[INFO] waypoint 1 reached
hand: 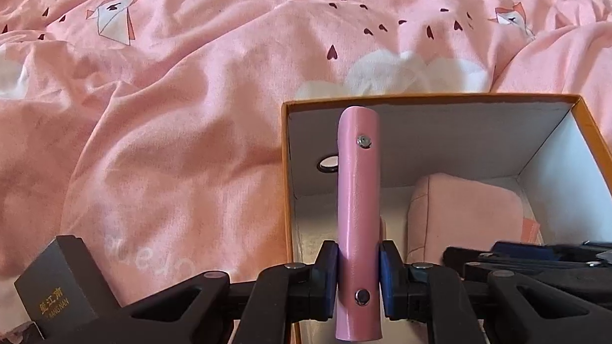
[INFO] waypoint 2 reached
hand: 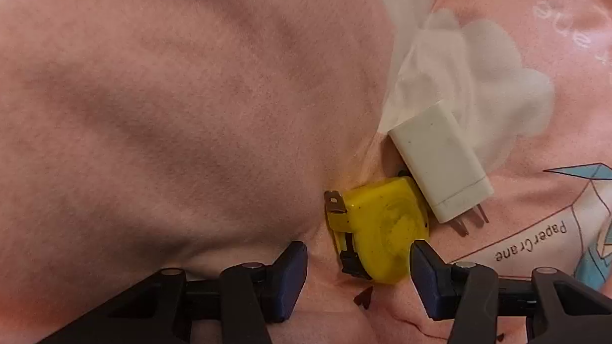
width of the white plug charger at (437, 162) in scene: 3 centimeters
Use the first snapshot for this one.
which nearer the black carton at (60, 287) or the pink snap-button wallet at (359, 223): the pink snap-button wallet
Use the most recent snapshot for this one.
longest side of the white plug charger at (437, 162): 5 centimeters
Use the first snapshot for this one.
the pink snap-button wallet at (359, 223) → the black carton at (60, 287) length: 21 centimeters
